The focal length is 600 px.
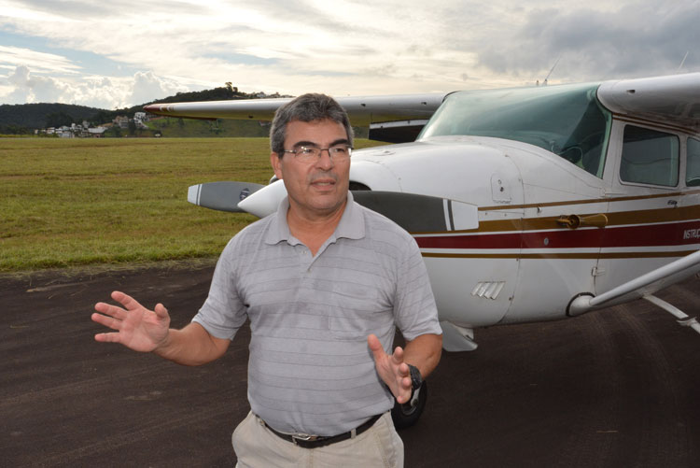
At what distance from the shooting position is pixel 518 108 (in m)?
4.62

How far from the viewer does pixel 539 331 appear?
6.48 metres

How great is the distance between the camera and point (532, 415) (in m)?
4.53

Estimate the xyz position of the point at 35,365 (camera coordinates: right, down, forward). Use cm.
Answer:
(-274, 115, 521)

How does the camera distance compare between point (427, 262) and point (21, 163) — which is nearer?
point (427, 262)

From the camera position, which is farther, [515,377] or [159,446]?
[515,377]

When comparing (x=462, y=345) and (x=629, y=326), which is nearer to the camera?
(x=462, y=345)

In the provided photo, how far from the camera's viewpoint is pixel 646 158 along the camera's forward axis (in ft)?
15.8

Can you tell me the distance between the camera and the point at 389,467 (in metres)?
2.12

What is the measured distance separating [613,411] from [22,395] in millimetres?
4573

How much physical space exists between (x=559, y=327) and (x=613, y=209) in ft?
8.19

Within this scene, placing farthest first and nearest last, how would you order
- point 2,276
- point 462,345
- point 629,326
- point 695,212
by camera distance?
point 2,276 > point 629,326 > point 695,212 > point 462,345

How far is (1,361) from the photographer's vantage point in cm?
529

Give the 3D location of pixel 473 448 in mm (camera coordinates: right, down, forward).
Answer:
(827, 1436, 3998)

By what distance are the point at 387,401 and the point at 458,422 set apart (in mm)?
2474

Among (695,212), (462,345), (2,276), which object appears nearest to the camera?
(462,345)

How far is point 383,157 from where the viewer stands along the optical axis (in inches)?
143

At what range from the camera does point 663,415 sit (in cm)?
454

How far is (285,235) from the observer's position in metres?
2.12

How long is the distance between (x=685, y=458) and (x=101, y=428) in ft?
12.9

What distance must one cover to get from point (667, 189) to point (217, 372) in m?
4.09

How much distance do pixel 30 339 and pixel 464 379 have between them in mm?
4151

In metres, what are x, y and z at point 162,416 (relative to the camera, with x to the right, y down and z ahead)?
(-1.37, 1.33, 4.37)
